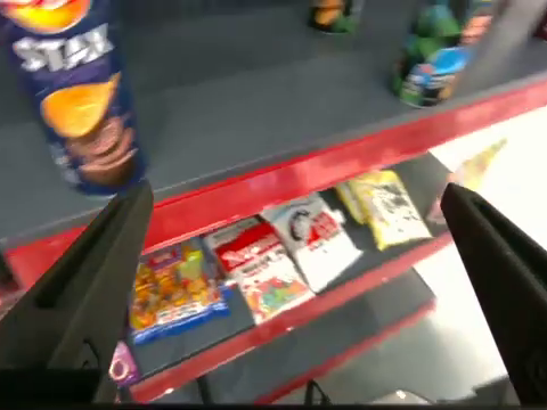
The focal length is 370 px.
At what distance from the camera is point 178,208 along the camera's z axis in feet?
1.015

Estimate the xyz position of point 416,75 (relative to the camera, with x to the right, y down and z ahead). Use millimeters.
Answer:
(152, -137, 396)

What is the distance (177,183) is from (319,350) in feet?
2.825

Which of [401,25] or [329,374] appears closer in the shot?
[401,25]

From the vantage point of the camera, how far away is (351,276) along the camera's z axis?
0.744m

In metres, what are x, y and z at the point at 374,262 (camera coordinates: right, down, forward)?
(0.210, 0.120, 0.771)

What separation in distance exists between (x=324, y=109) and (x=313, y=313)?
0.444 meters

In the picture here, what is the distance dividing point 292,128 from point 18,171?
0.802 ft

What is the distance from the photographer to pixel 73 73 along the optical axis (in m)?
0.223

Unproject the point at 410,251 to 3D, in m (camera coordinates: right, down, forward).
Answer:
(0.298, 0.100, 0.805)

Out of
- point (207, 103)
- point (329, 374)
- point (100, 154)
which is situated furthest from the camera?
point (329, 374)

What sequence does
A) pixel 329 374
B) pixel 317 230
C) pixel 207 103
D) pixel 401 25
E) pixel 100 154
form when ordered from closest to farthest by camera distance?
pixel 100 154, pixel 207 103, pixel 401 25, pixel 317 230, pixel 329 374

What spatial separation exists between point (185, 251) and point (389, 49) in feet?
1.550

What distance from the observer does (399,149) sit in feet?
1.316

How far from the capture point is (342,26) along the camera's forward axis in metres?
0.496

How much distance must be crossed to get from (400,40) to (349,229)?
1.371 feet

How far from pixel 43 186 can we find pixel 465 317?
1335mm

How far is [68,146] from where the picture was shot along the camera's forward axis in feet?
0.857

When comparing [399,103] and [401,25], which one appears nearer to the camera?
[399,103]

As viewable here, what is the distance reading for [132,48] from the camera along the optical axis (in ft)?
1.469

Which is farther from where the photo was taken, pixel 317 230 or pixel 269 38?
pixel 317 230

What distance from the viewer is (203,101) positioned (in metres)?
0.392

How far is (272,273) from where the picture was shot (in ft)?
2.274
